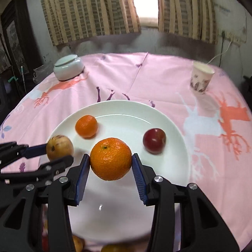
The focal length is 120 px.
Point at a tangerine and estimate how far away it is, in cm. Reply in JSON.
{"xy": [86, 126], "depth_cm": 21.6}
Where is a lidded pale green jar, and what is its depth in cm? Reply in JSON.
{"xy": [69, 67], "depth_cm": 41.8}
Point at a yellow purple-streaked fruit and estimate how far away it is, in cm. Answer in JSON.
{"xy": [59, 146], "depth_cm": 15.5}
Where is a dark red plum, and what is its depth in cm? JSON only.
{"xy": [154, 141], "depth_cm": 17.3}
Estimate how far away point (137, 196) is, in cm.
15.2
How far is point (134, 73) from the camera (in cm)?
38.3
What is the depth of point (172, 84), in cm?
31.7
